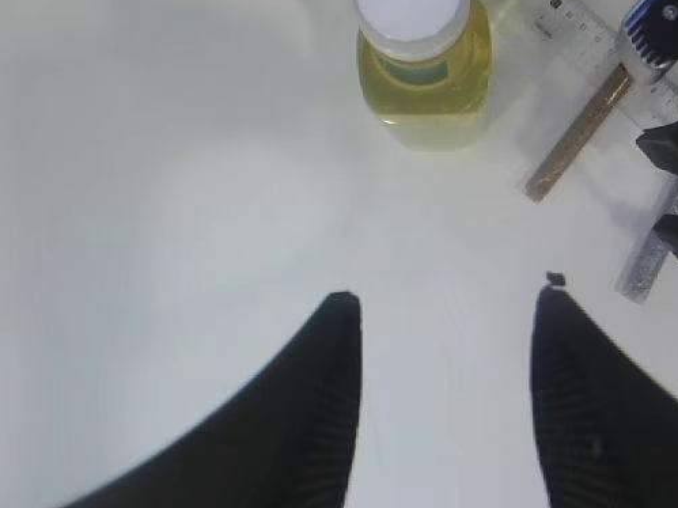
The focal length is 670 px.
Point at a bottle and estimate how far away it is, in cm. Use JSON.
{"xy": [425, 55], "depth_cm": 23.9}
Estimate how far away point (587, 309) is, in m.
0.409
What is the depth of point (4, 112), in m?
0.442
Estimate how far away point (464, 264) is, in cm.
41.6
